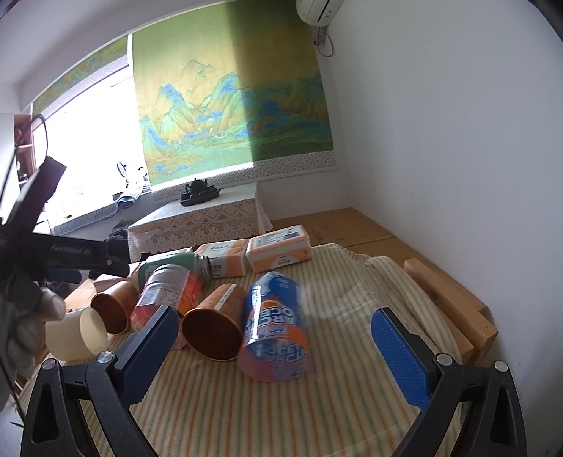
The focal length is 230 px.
[request] Depth of the blue-orange cup at <277, 327> from the viewer?
(1) 19.5 centimetres
(2) 11.7 centimetres
[reply] 1
[request] distance camera the wooden rail at <451, 300>
(1) 39.6 centimetres
(2) 13.2 centimetres
(3) 19.0 centimetres
(4) 27.4 centimetres
[reply] 4
[request] Which of the spot at <336, 325> and the spot at <271, 201> is at the greater distance from the camera?
(1) the spot at <336, 325>
(2) the spot at <271, 201>
[reply] 2
